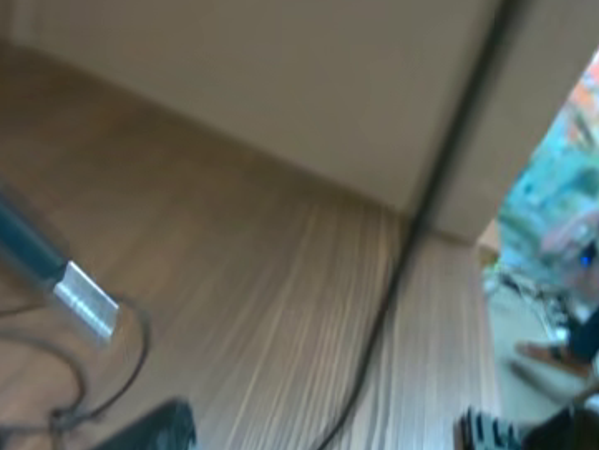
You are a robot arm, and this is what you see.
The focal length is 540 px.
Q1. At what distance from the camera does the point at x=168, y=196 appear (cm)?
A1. 69.2 centimeters

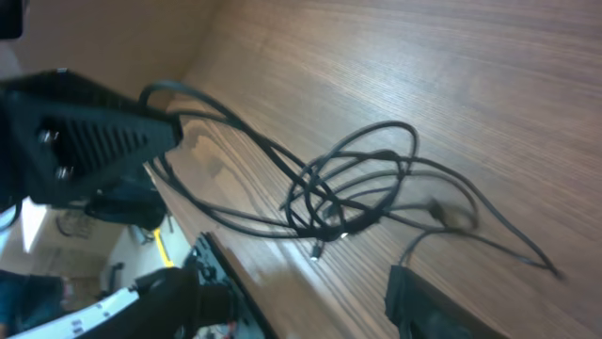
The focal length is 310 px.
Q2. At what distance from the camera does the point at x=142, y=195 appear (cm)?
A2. 204.0 centimeters

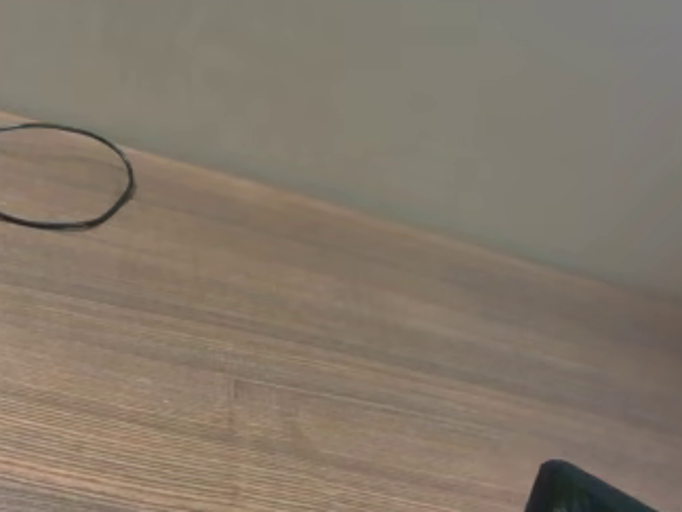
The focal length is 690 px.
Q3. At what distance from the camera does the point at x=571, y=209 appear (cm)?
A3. 71.5 centimeters

